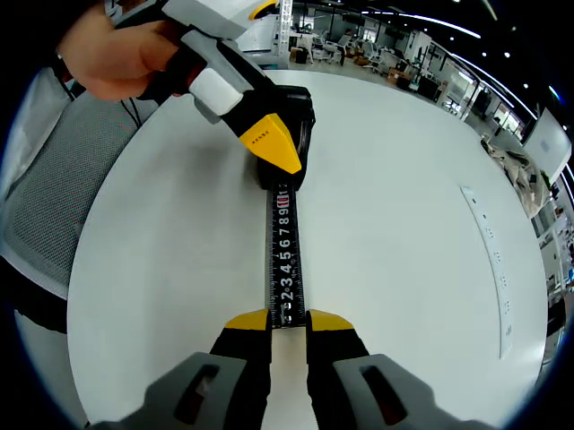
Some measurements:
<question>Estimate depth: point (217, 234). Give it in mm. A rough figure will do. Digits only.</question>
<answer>156</answer>
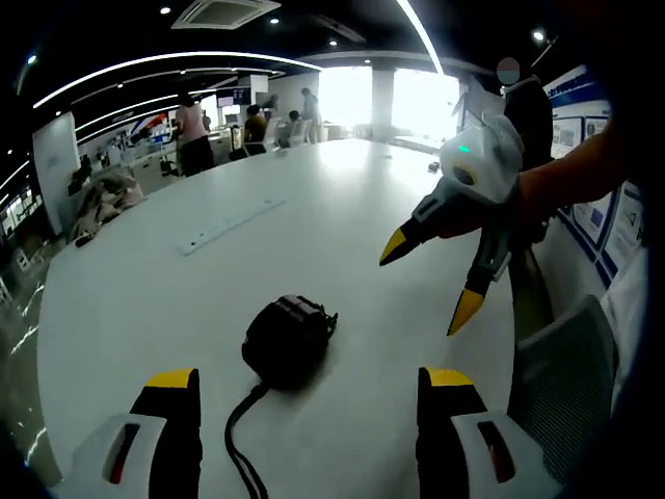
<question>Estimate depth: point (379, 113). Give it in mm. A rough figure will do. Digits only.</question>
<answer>4115</answer>
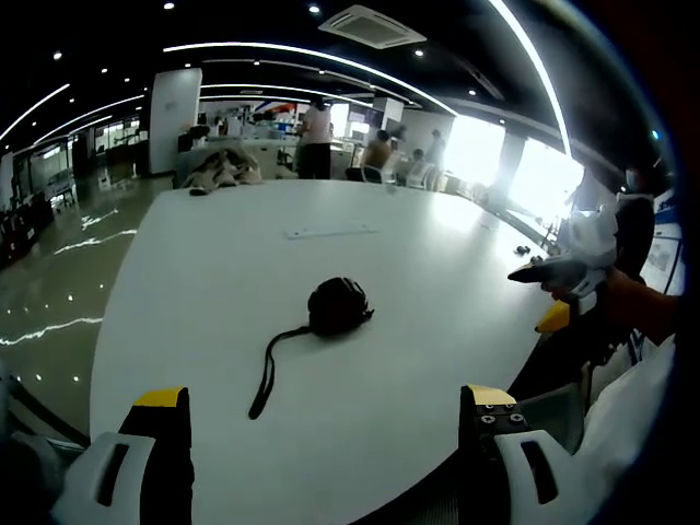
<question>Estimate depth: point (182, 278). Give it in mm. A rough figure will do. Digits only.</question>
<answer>395</answer>
